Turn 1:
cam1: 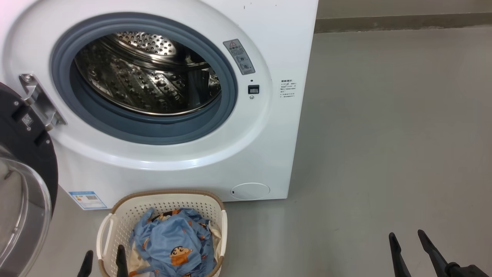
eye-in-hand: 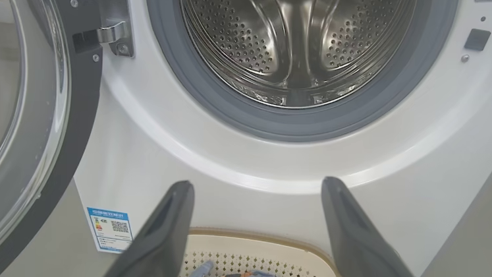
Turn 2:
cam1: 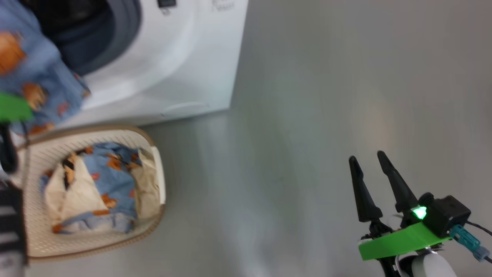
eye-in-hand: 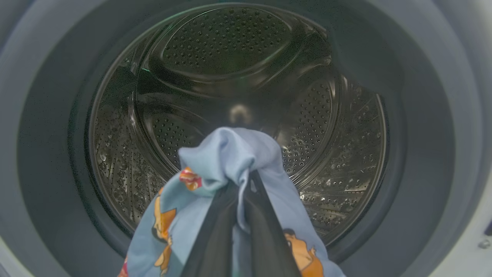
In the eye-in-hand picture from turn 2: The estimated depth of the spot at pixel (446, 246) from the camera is 12.1 cm.
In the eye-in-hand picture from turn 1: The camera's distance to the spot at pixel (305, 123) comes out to 42.1 cm.
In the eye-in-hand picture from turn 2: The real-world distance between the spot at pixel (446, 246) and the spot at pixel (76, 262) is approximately 27.0 cm.
